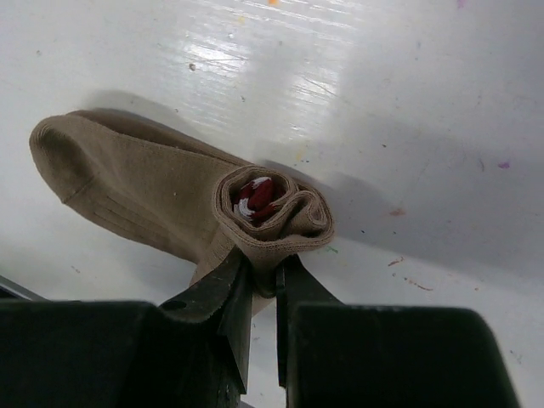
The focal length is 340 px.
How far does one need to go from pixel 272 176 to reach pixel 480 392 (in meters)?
0.119

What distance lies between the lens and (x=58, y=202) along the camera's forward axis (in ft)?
0.759

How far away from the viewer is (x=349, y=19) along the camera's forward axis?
10.8 cm

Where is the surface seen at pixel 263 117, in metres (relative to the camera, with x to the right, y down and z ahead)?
(-0.007, -0.035, 0.138)

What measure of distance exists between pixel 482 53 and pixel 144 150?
5.28 inches

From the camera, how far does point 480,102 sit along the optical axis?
0.107 metres

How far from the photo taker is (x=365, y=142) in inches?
5.03

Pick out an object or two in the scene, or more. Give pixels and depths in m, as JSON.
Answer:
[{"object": "tan sock", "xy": [136, 183], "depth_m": 0.159}]

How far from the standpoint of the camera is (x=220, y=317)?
63mm

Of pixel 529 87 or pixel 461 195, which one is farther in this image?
pixel 461 195

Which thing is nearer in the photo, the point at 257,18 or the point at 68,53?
the point at 257,18

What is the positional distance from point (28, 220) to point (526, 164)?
1.052 feet

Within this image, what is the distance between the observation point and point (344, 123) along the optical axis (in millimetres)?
127

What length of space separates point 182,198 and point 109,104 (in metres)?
0.060

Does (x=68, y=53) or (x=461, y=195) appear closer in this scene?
(x=461, y=195)

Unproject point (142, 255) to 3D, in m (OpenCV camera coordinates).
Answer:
(-0.093, 0.036, 0.228)

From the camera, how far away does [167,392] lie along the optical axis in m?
0.038

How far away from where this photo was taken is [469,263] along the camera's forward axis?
0.458 ft
